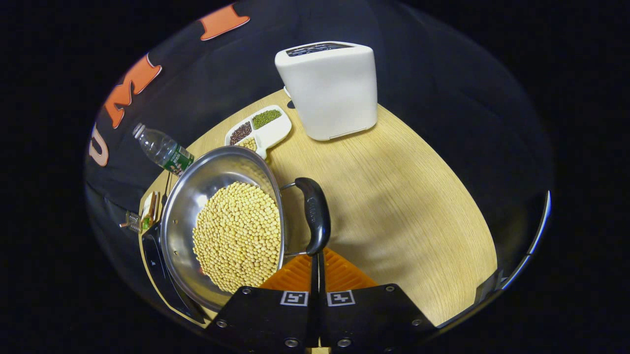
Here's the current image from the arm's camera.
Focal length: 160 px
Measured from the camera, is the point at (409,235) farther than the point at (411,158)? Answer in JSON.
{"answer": false}
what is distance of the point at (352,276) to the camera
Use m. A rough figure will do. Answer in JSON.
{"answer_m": 0.09}
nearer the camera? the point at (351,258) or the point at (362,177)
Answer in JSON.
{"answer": "point at (351,258)"}
